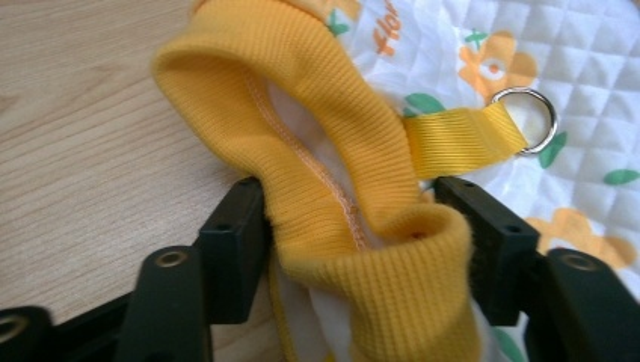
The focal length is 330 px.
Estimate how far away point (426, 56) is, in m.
0.106
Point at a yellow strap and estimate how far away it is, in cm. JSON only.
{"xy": [462, 139], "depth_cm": 8.8}
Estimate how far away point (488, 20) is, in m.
0.121
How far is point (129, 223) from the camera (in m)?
0.106
